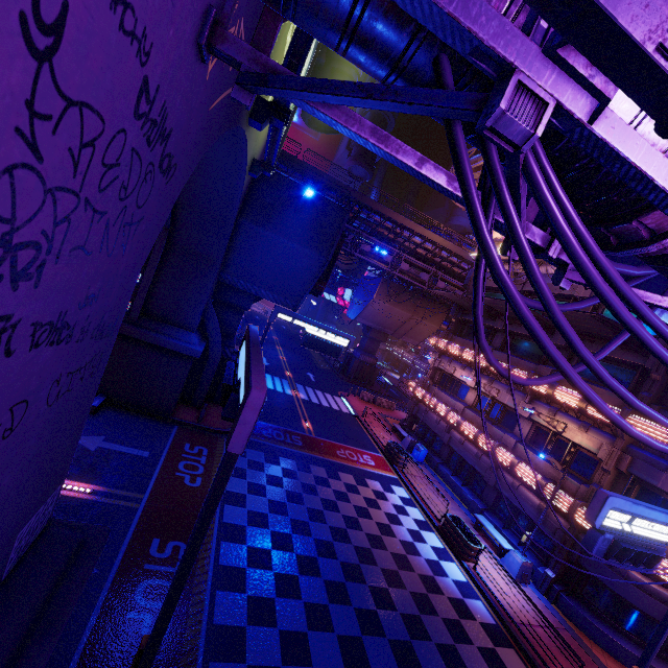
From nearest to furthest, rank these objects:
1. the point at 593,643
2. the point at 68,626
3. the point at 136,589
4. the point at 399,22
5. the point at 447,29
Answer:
the point at 447,29
the point at 399,22
the point at 68,626
the point at 136,589
the point at 593,643

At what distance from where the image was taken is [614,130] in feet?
8.02

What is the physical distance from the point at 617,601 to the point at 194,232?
81.7 ft

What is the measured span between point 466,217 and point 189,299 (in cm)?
6778

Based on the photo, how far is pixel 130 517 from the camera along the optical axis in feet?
35.7

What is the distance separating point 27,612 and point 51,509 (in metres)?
1.09

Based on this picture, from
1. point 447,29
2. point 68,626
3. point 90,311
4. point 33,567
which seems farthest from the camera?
point 68,626

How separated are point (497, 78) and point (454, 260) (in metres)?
37.2

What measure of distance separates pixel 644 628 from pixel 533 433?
28.7 ft

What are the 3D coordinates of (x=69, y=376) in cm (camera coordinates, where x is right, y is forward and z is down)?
(-264, 333, 42)

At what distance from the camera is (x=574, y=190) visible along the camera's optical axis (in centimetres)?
342

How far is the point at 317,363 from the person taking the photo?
46.3 m

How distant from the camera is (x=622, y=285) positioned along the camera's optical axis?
11.6 ft

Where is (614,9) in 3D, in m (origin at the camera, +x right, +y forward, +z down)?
(1.24, 1.48, -1.43)

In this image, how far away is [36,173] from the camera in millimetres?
1804

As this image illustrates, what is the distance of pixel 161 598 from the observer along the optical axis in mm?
8891

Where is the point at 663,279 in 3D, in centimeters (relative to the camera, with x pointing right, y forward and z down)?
(601, 610, -100)

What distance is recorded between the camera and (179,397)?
18.0 m

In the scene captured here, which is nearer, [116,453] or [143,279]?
[116,453]

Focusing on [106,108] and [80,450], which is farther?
[80,450]

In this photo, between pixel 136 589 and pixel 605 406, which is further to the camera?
pixel 136 589

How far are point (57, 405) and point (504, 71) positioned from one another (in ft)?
15.6

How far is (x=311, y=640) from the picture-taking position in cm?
946
